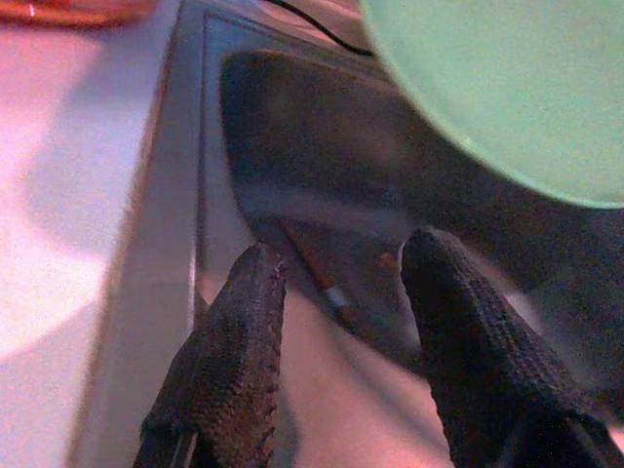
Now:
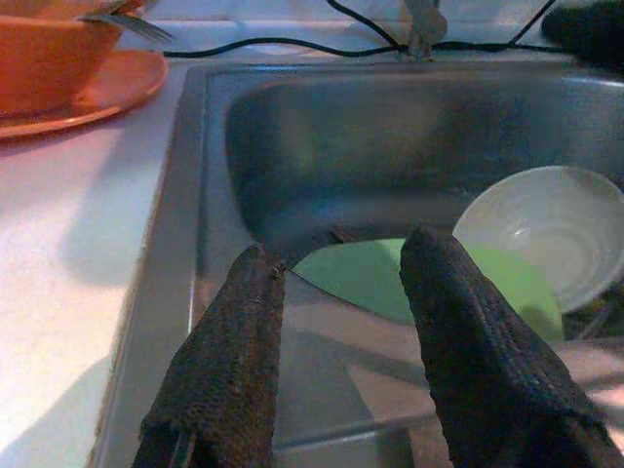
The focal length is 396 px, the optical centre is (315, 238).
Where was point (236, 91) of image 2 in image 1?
[234, 44]
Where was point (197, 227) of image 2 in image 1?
[193, 204]
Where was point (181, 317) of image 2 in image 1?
[177, 318]
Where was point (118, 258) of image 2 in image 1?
[95, 218]
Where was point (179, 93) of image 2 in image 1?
[171, 24]
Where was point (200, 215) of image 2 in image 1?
[196, 190]
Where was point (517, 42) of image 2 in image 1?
hidden
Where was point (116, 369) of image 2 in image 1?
[96, 372]
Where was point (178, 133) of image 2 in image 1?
[171, 75]
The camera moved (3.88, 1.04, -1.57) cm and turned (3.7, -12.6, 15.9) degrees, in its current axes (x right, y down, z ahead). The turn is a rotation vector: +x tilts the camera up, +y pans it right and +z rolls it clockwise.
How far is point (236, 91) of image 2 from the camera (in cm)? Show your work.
Same point in image 1: (234, 44)
Lens distortion: small
Without the rotation = (234, 44) rotated by (-3.7, 12.6, -15.9) degrees = (279, 96)
Disparity in x = 279 - 236 = 43 px
Pixels from centre = 279 - 315 = -36 px
Depth = (focal length * move right - pixels from centre * move ahead) / disparity = (396 * 3.88 - (-36) * (-1.57)) / 43 = (1536.48 - 56.52) / 43 = 1479.96 / 43 = 34.4 cm
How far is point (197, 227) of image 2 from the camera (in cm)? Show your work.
Same point in image 1: (193, 204)
Lens distortion: small
Without the rotation = (193, 204) rotated by (-3.7, 12.6, -15.9) degrees = (282, 252)
Disparity in x = 282 - 197 = 85 px
Pixels from centre = 282 - 315 = -33 px
Depth = (focal length * move right - pixels from centre * move ahead) / disparity = (396 * 3.88 - (-33) * (-1.57)) / 85 = (1536.48 - 51.81) / 85 = 1484.67 / 85 = 17.5 cm
